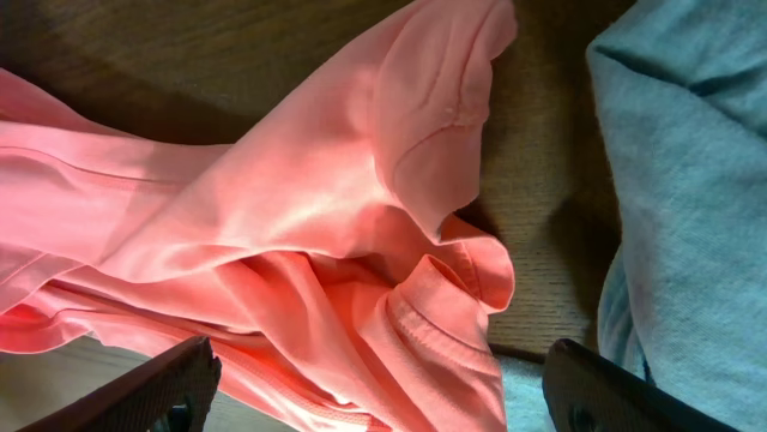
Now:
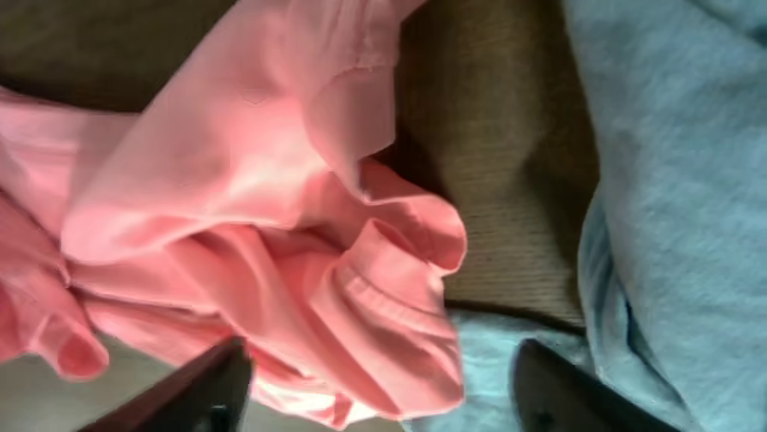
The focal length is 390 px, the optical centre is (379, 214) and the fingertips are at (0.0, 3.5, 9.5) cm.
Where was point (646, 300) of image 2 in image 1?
[664, 362]
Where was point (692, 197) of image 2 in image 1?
[708, 273]
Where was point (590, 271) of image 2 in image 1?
[609, 328]
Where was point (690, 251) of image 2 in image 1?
[707, 321]
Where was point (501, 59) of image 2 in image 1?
[533, 125]
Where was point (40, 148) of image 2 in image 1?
[104, 174]
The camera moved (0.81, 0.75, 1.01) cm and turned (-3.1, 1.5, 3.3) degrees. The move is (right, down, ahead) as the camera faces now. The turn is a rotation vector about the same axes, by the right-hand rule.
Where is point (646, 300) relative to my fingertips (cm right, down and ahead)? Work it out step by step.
In image 1: (664, 362)
Lens distortion: small
Corrected for the turn = (664, 362) rotated by (3.1, -1.5, -3.3) degrees = (651, 320)
Parallax in y = 320 - 300 = 20 px
Pixels from centre = 320 - 214 = 106 px
Depth = (focal length * move down - pixels from centre * move ahead) / parallax = (390 * 0.75 - 106 * 1.01) / 20 = (292.5 - 107.06) / 20 = 185.44 / 20 = 9.3 cm
Right of the camera = (x - centre x) * depth / focal length = (646 - 379) * 9.3 / 390 = 6.4 cm
Down from the camera = (y - centre y) * depth / focal length = (300 - 214) * 9.3 / 390 = 2.1 cm
From the fingertips = (right, down, depth) - fingertips = (6.4, 2.1, 9.3) - (0.0, 3.5, 9.5) = (6.4, -1.4, -0.2) cm
Between the fingers? no
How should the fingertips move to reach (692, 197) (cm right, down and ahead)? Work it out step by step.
In image 1: (708, 273)
Lens distortion: small
Corrected for the turn = (708, 273) rotated by (3.1, -1.5, -3.3) degrees = (691, 232)
Parallax in y = 232 - 197 = 35 px
Pixels from centre = 232 - 214 = 18 px
Depth = (focal length * move down - pixels from centre * move ahead) / parallax = (390 * 0.75 - 18 * 1.01) / 35 = (292.5 - 18.18) / 35 = 274.32 / 35 = 7.8 cm
Right of the camera = (x - centre x) * depth / focal length = (692 - 379) * 7.8 / 390 = 6.3 cm
Down from the camera = (y - centre y) * depth / focal length = (197 - 214) * 7.8 / 390 = -0.3 cm
From the fingertips = (right, down, depth) - fingertips = (6.3, -0.3, 7.8) - (0.0, 3.5, 9.5) = (6.3, -3.8, -1.7) cm
Between the fingers? no
